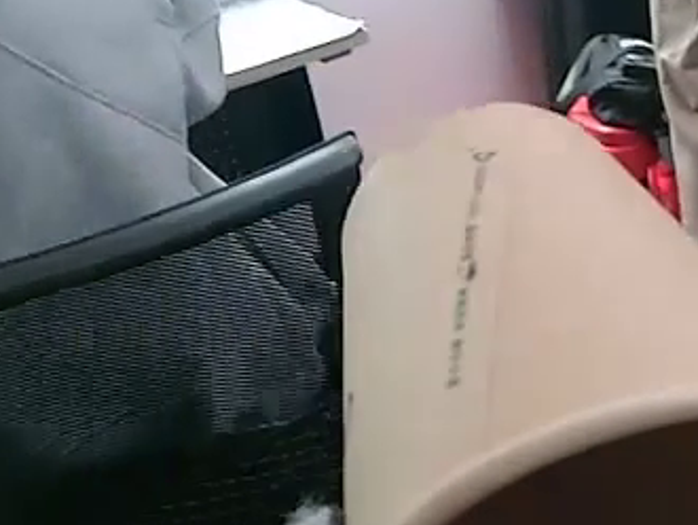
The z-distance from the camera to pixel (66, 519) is 797 mm.
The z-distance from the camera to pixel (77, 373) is 700 mm.
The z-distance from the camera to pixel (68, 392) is 708 mm.
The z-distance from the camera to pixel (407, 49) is 2332 mm.
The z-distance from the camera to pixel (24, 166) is 768 mm.
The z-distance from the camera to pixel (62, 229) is 784 mm.
